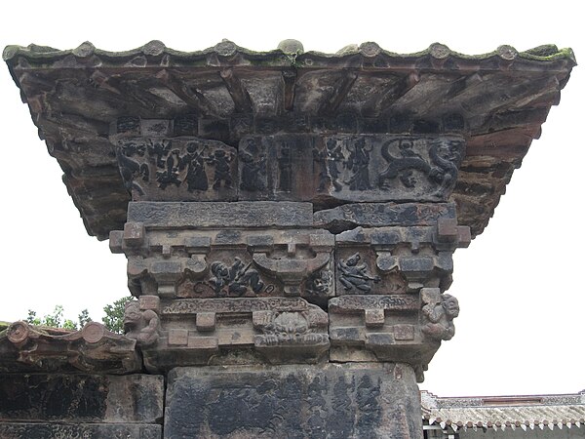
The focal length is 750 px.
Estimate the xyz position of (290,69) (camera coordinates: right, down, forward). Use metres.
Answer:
(-0.02, -1.00, 4.97)

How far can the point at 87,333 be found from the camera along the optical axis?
4707 millimetres

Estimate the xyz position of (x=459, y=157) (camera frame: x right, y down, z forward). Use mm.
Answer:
(1260, -467, 5629)

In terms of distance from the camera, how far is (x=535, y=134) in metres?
5.81

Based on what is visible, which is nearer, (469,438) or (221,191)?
(221,191)

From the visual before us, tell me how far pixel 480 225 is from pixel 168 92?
3484 mm

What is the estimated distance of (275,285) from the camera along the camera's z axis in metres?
5.16

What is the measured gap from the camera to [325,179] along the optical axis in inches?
217

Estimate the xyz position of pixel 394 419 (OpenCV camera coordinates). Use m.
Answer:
(0.66, 1.30, 4.85)

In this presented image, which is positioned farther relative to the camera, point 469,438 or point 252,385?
point 469,438

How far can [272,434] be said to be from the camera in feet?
15.7

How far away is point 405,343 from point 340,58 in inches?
76.2

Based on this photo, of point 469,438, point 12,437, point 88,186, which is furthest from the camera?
point 469,438

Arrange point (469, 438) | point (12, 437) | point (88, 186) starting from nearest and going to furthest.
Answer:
point (12, 437) → point (88, 186) → point (469, 438)

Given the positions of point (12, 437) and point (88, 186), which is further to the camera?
point (88, 186)

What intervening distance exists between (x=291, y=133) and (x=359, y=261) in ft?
3.68

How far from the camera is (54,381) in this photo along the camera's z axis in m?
5.08

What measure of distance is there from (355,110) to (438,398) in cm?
1868

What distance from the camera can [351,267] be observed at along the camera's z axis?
5219mm

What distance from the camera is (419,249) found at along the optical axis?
521 cm

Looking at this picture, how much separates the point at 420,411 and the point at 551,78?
2452 millimetres

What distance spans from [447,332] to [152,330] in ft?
6.31

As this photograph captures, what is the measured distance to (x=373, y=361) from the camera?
16.5 ft
